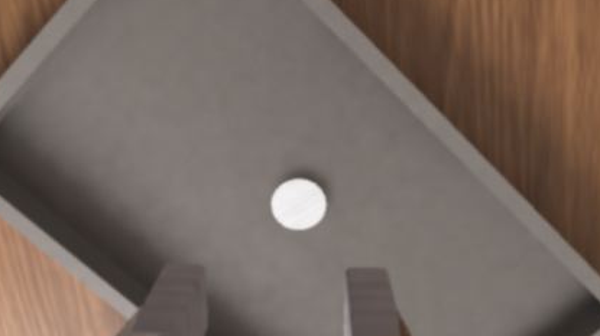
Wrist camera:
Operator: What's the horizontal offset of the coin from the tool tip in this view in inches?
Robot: right by 0.1
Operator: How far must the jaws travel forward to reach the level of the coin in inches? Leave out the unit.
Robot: 3.6
